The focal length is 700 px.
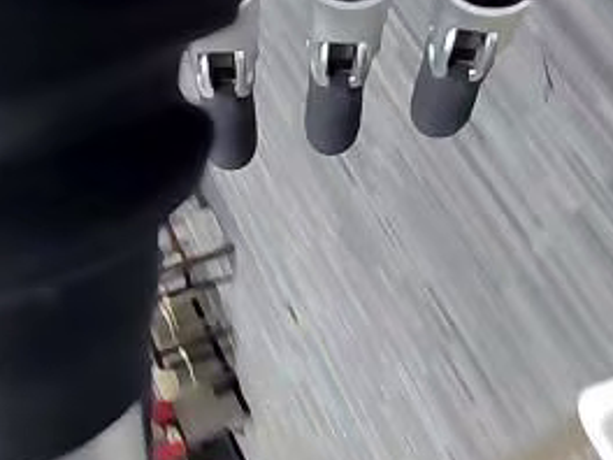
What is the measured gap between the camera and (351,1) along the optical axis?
0.148 meters

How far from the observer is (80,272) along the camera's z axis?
0.057 meters

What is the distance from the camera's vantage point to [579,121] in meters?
1.165

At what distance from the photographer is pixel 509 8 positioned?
0.152 meters

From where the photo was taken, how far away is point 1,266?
5.2 cm

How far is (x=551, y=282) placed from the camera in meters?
1.446

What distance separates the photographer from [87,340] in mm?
59

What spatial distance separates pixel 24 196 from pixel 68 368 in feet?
0.051

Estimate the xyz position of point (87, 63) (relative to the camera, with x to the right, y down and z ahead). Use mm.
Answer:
(-17, -13, 52)

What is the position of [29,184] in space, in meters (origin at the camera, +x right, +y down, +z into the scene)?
(-0.021, -0.003, 0.052)

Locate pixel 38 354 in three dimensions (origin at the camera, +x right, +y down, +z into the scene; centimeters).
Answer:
(-2.2, 1.0, 5.6)

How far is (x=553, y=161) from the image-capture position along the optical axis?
1.273m

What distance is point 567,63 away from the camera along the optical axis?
113.1 cm
